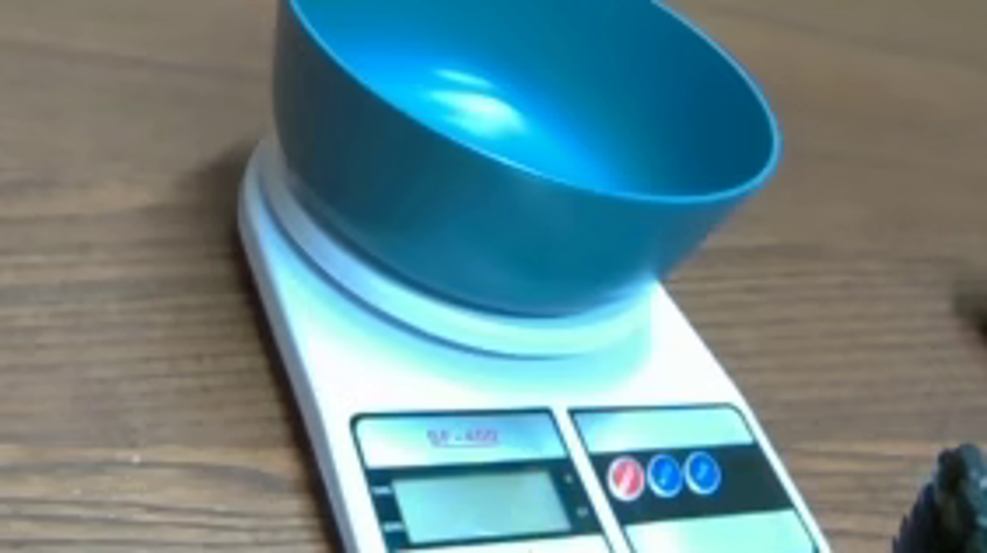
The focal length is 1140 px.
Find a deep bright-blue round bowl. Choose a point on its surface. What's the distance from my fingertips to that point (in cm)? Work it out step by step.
Where the fingertips would meet: pixel (364, 531), depth ≈ 9.5 cm
Deep bright-blue round bowl: pixel (593, 124), depth ≈ 43.4 cm
Forward = object depth − fingertip depth = 43.4 − 9.5 = 33.9 cm
Right of the fingertips ≈ 8.3 cm
Down from the fingertips ≈ -3.6 cm
Total distance = √(forward² + right² + down²) = √(33.9² + 8.3² + (-3.6)²) = 35.1 cm
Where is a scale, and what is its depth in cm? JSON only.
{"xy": [561, 495], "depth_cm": 31.7}
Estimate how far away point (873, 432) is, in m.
0.422
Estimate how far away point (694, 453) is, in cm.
34.8
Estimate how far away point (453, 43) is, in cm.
43.7
